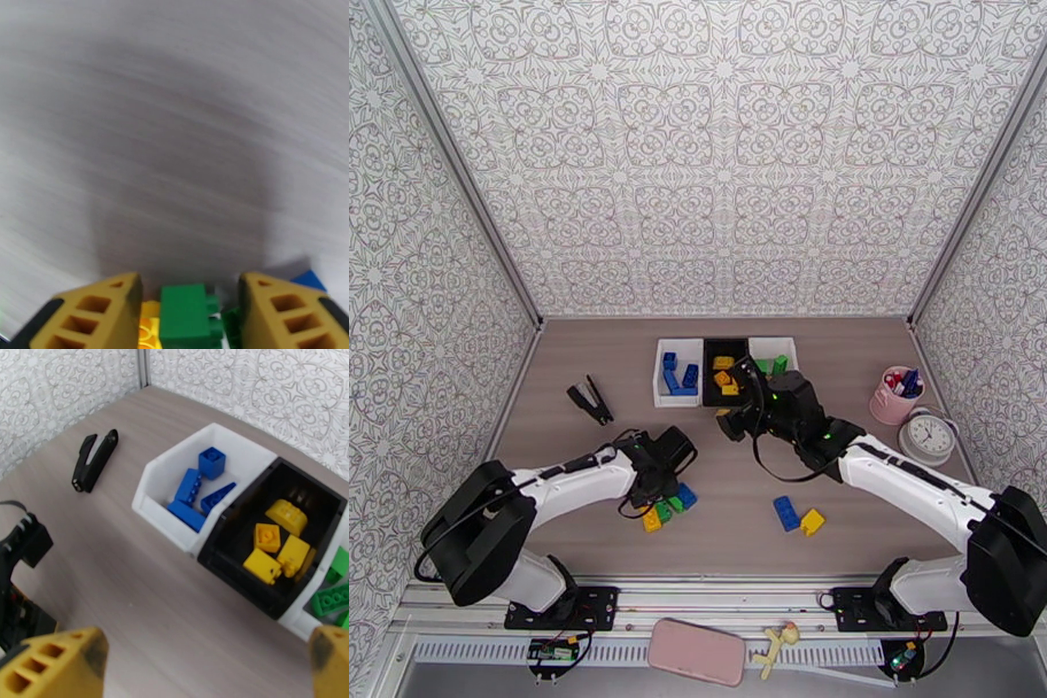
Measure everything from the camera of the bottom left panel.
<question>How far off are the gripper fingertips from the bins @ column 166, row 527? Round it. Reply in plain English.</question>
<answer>The gap from the gripper tips to the bins @ column 166, row 527 is around 22 centimeters.</answer>
